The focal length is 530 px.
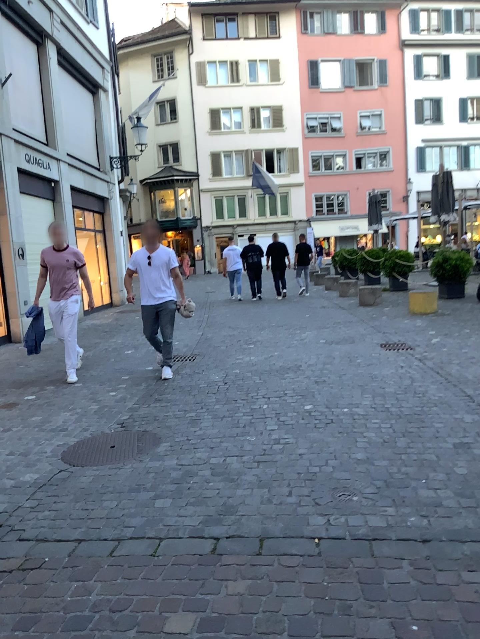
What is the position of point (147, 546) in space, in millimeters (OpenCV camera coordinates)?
(-418, 1073, 2436)

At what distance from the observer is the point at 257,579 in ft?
6.91

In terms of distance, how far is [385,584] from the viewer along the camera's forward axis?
2.02m

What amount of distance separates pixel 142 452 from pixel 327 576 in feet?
6.24

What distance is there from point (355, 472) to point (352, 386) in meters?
1.85

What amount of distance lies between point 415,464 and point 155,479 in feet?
5.03

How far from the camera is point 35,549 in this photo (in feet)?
8.29

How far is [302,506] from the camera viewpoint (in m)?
2.69

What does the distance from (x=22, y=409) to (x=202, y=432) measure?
192 centimetres

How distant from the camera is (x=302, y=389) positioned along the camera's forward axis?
16.1 ft

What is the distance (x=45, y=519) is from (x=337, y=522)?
1526 mm

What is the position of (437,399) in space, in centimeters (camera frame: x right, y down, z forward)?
(162, 71, 435)

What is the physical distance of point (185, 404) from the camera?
4785 millimetres

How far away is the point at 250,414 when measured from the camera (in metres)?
4.33

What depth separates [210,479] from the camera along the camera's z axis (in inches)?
123

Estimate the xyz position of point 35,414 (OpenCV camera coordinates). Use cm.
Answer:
(-181, 91, 473)

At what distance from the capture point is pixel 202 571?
2.19m
